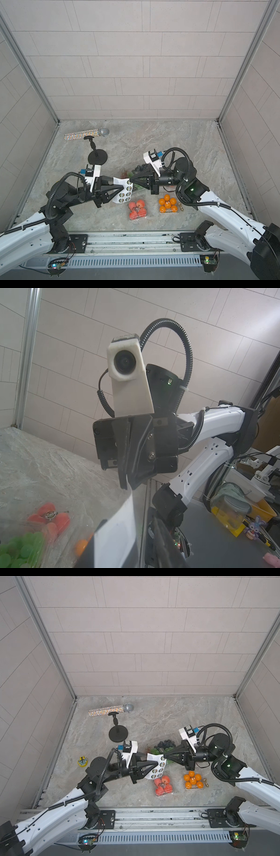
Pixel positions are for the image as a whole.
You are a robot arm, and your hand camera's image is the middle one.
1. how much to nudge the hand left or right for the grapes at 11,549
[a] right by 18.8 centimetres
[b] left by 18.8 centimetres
b
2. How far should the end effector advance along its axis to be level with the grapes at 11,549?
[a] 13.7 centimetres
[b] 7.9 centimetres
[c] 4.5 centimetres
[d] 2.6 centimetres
b
